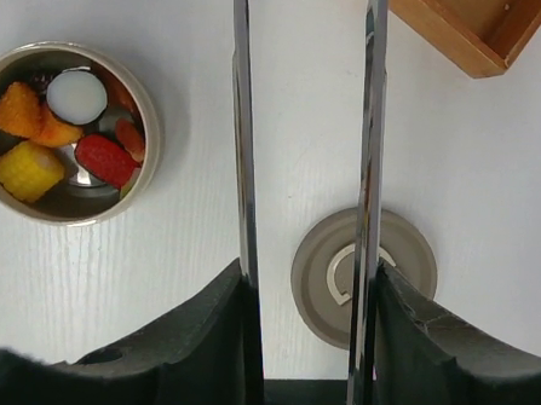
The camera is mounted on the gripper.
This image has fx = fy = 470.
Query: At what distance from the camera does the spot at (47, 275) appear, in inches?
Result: 14.6 inches, roughly.
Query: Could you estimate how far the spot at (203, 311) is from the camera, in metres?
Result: 0.098 metres, roughly.
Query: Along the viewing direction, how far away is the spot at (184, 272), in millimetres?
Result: The depth is 375 millimetres.
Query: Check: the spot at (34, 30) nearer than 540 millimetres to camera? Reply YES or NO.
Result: YES
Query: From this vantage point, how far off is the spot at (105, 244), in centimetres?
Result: About 36.8 centimetres from the camera.
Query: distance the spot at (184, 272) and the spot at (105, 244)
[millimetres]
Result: My estimate is 62 millimetres.
